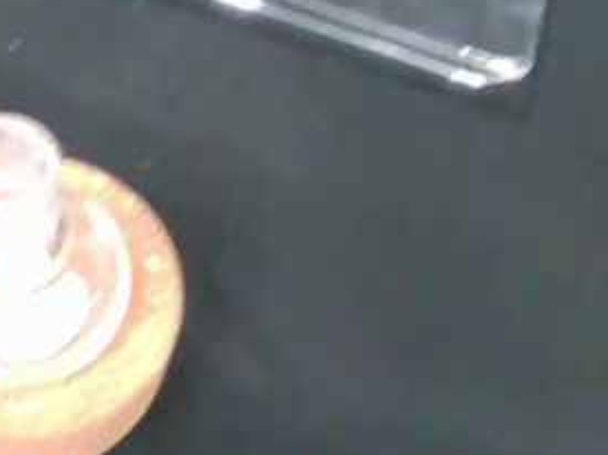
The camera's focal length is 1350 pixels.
Range to the spot at (98,266) in inches?

Looks like 12.9 inches.

Between the spot at (514,339) and the spot at (85,197), which is further from where the shot was taken?

Probably the spot at (514,339).

What is the true 3D distance from the spot at (98,266) to the spot at (85,197) in inches?

Roughly 0.9 inches in a straight line.

What's the range from the camera to the spot at (250,23) in inches?

Estimated at 16.8 inches.

Is the spot at (299,259) less than 20 inches from the camera?

yes

What is the distance between the camera and the spot at (208,34) in inches?

16.5 inches or so.

In three-dimensional space, how far apart are the spot at (253,420) and the spot at (514,339) in inches?

3.3 inches

